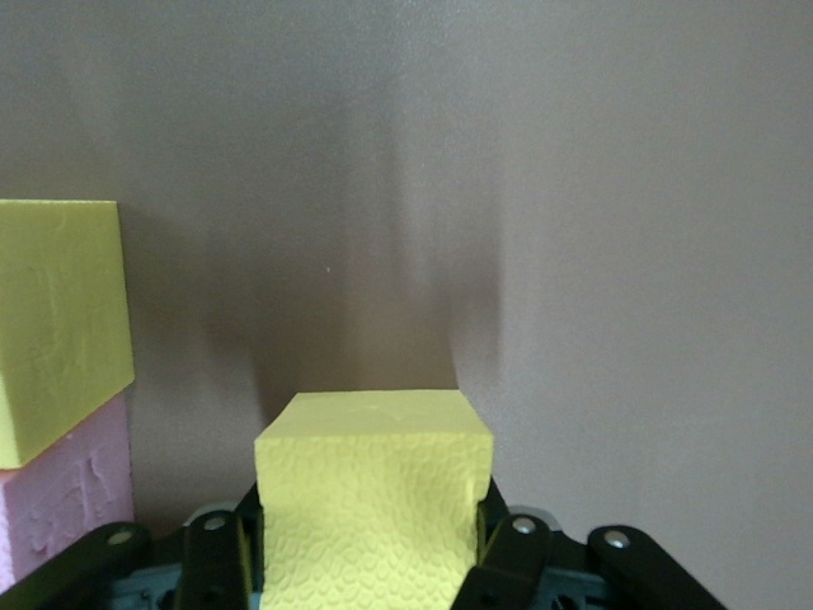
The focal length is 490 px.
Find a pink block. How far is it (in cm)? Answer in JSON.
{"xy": [71, 489], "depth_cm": 14.6}
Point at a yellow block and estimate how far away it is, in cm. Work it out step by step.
Pixel: (66, 355)
Opposite edges: (66, 201), (66, 431)
Span in the image = 431 − 201 = 230 px
True span ≈ 6.4 cm
Distance from the camera = focal length × true span / span in the image = 490 × 6.4 / 230 = 13.6 cm
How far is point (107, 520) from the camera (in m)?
0.167
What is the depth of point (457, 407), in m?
0.154
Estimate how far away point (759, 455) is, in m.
0.202
